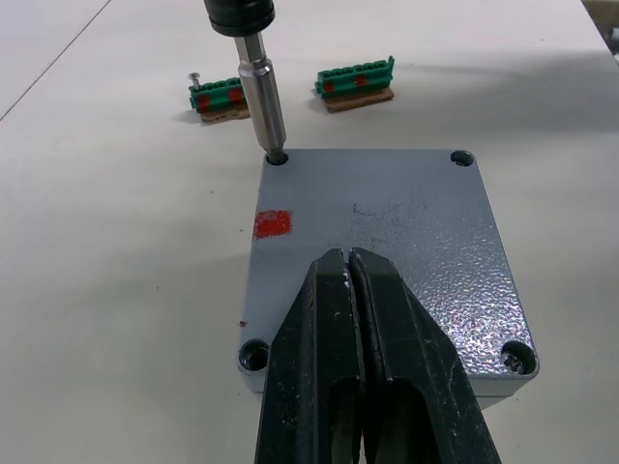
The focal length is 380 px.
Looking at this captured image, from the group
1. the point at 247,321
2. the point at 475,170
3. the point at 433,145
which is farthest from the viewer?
the point at 433,145

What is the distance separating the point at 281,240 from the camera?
4.23 inches

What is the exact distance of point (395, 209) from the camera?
0.373 feet

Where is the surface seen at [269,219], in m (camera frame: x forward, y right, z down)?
(0.111, -0.012, -0.004)

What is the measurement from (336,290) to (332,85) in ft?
0.511

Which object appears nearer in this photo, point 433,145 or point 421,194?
point 421,194

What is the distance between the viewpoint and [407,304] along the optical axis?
0.075 m

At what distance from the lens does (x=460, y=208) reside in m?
0.113

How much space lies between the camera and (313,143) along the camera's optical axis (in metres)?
0.195

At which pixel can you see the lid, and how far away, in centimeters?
[387,251], 10.6 centimeters

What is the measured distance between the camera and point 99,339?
13.2 cm

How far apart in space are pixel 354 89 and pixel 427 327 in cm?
16.7

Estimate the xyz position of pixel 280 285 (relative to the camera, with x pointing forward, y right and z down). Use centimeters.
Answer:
(9.9, -0.8, 1.4)

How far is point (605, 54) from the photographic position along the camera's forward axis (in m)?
0.232

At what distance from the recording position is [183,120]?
20.5 cm

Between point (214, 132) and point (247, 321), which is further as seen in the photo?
point (214, 132)

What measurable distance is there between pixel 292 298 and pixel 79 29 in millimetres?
281

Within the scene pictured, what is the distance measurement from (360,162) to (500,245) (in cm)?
4.9
